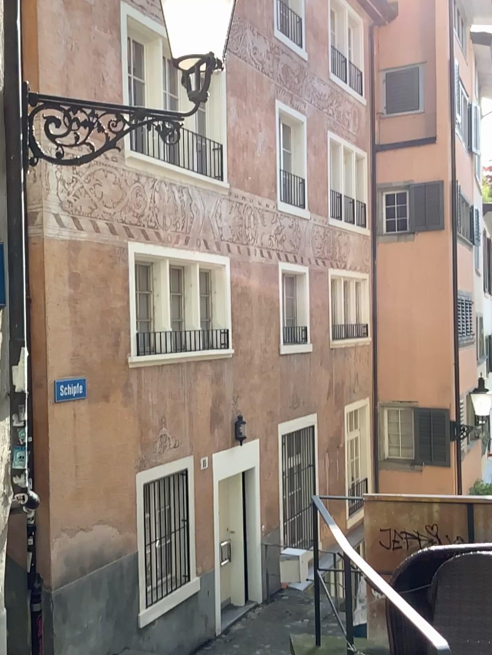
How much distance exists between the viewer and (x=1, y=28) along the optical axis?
368cm

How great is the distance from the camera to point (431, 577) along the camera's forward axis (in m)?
3.47

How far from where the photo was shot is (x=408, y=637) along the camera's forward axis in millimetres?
4191

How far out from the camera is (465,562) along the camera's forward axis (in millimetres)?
3401

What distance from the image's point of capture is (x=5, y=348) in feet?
12.3

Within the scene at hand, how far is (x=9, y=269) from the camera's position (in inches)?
147
